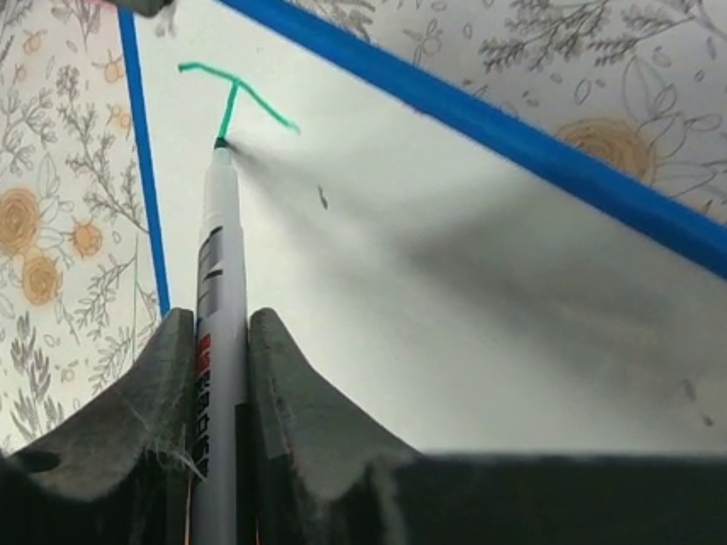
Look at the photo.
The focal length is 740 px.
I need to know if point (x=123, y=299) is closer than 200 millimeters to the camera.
no
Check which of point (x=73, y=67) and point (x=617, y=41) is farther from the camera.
point (x=73, y=67)
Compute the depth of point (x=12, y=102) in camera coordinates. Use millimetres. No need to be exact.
roughly 406 millimeters
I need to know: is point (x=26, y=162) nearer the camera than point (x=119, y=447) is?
no
